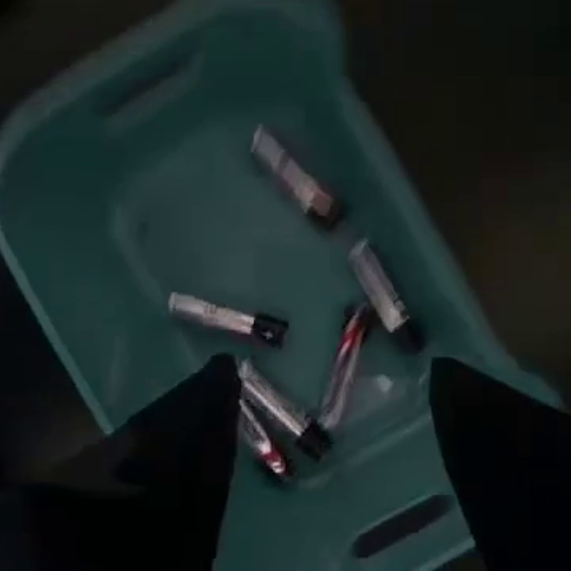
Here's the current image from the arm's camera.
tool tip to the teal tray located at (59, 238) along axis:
2.0 in.
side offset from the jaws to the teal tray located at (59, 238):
Left by 3.0 in.
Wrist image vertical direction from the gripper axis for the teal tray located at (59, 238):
Up.
